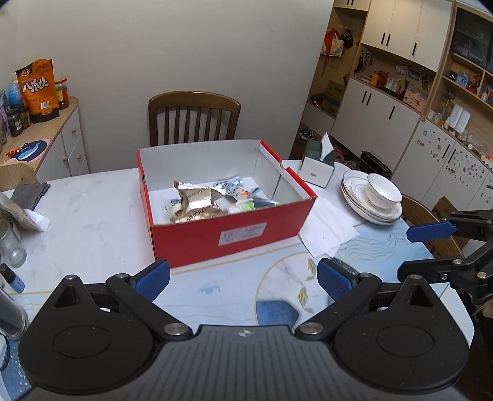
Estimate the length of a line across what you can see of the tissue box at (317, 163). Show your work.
Actual span ≈ 8.9 cm
Opposite edges: (302, 159), (334, 168)
Span in the image = √((334 − 302)² + (168 − 159)²) = 33 px
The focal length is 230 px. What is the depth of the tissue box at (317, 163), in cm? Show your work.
Depth = focal length × actual span / span in the image = 230 × 8.9 / 33 = 62.0 cm
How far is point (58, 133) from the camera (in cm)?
58.0
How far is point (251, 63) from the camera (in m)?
1.03
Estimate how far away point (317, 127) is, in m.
2.84
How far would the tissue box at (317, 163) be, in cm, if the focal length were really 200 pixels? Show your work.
Depth = focal length × actual span / span in the image = 200 × 8.9 / 33 = 53.9 cm
